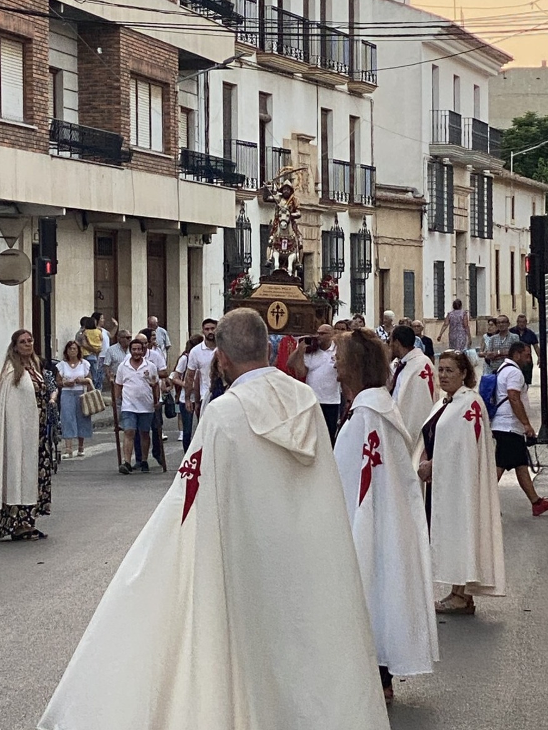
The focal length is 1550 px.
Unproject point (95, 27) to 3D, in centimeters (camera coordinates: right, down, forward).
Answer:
(-338, -643, 2962)

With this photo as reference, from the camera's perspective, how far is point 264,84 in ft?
129

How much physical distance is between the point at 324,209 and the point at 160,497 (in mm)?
26872

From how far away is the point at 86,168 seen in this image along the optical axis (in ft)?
92.2

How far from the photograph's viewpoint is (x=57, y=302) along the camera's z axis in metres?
28.7

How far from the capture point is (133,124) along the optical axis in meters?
30.8

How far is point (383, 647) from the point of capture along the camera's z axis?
7.32m

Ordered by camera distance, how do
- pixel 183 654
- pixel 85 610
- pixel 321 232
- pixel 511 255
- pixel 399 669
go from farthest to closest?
pixel 511 255 > pixel 321 232 > pixel 85 610 > pixel 399 669 > pixel 183 654

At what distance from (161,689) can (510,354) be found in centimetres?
986

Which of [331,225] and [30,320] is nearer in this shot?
[30,320]

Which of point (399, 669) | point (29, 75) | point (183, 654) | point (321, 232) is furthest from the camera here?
point (321, 232)

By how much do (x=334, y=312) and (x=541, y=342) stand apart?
21.1ft

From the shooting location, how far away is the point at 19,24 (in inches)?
1031

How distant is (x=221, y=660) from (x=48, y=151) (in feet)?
73.7

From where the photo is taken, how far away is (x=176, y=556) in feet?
17.9

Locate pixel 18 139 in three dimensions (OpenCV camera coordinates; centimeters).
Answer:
(-428, -378, 2613)

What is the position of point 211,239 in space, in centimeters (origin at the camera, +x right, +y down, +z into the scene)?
(-145, -295, 3639)

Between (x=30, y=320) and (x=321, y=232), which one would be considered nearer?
(x=30, y=320)

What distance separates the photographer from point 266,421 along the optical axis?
5444 mm

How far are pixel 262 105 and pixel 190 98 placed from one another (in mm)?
4922

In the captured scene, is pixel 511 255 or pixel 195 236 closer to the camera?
pixel 195 236

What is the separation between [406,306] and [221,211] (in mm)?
16216

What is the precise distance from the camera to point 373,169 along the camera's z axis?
1803 inches
